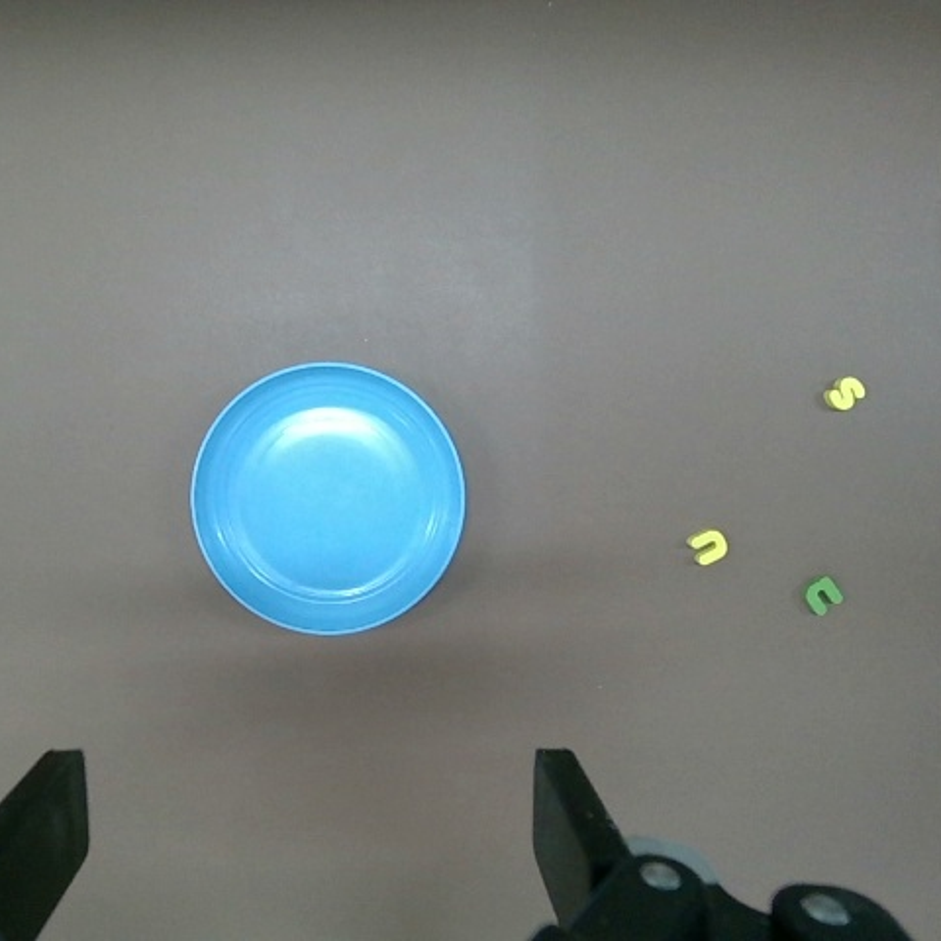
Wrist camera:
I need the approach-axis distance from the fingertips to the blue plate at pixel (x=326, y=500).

40.6 cm

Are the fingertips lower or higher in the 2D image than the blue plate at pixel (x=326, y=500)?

lower

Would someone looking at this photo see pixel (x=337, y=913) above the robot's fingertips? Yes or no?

no

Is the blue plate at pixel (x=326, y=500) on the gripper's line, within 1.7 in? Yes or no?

yes

